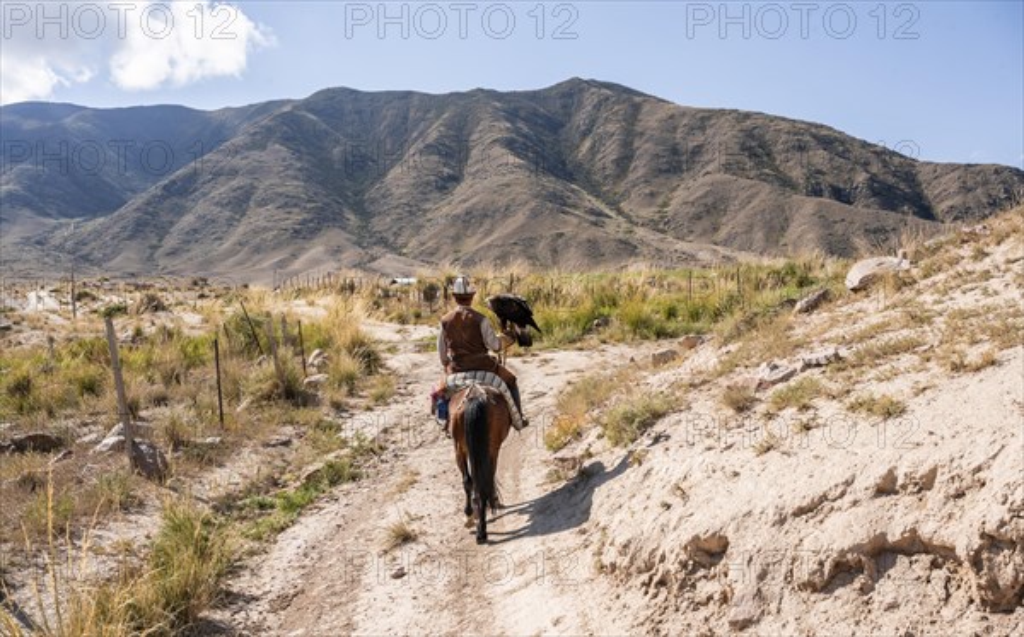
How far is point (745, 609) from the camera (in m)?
4.29
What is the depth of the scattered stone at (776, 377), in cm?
698.2
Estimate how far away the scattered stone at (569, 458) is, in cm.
764.5
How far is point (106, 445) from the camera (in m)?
8.88
